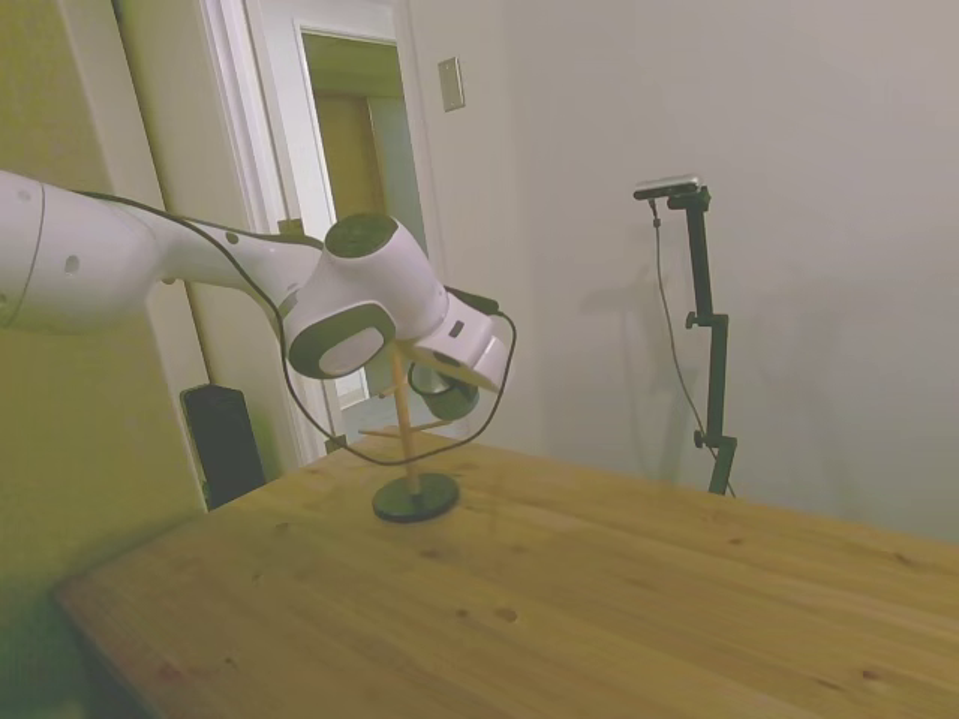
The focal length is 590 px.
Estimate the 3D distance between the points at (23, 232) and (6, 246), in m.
0.01
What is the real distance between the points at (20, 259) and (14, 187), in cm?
5.0
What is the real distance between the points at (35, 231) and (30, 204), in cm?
2.0
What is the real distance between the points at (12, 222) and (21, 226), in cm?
0.5
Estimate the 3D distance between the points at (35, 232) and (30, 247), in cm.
1.1
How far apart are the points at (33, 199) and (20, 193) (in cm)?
0.8
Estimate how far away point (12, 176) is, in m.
0.40
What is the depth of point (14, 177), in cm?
40.0
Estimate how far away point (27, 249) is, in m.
0.39
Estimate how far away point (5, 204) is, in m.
0.38
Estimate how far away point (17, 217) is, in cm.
38.5
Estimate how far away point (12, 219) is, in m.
0.38
